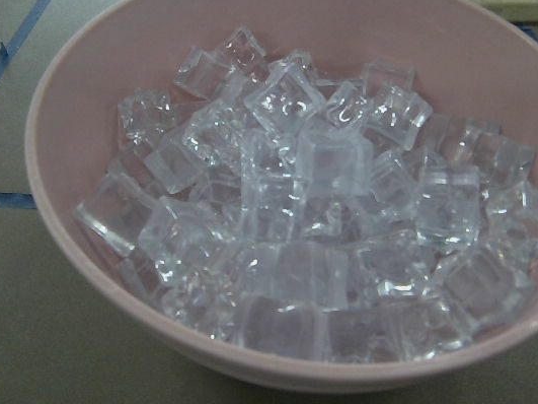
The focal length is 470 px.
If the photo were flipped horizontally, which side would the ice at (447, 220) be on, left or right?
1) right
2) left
2)
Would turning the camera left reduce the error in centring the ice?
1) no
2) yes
1)
